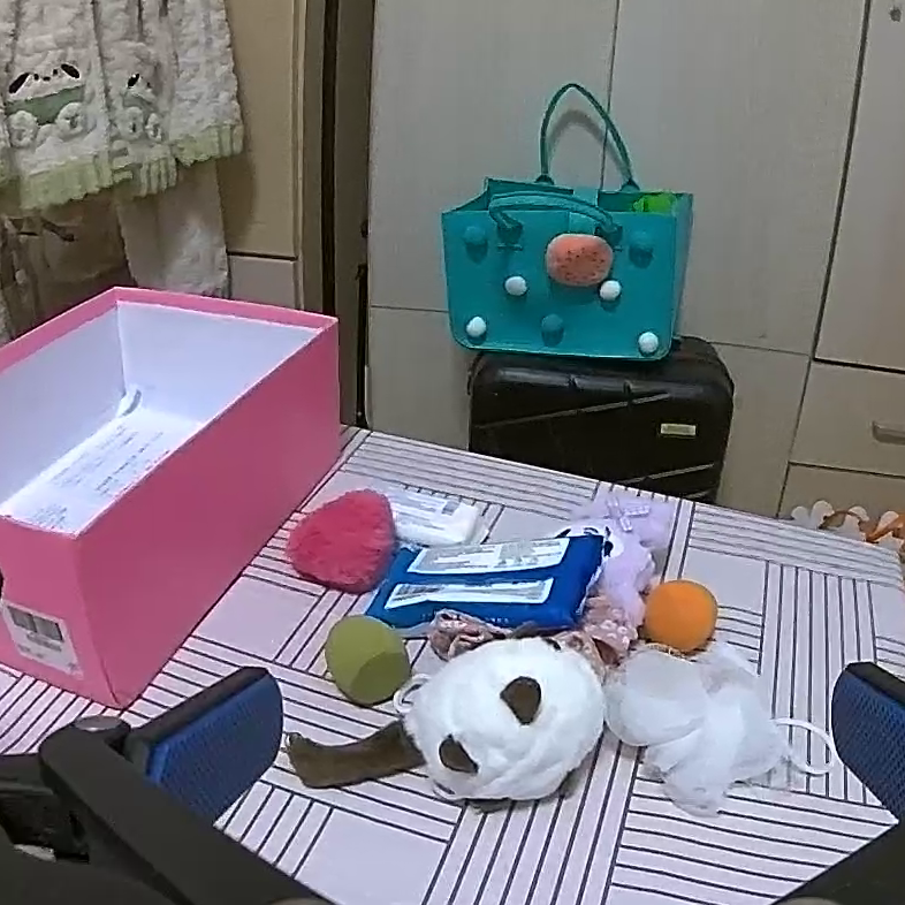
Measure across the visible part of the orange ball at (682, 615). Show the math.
True size ≈ 3.9 cm
Edges: (646, 603), (715, 626)
Apparent size = sqrt((715 - 646)^2 + (626 - 603)^2) = 73 px
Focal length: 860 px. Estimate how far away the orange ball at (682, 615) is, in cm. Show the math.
Distance from the camera = focal length * true size / apparent size = 860 * 3.9 / 73 = 45.9 cm
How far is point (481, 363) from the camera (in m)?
1.113
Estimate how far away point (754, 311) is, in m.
1.231
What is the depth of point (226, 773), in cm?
11.3
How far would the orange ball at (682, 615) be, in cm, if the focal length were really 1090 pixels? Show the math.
Distance from the camera = focal length * true size / apparent size = 1090 * 3.9 / 73 = 58.2 cm
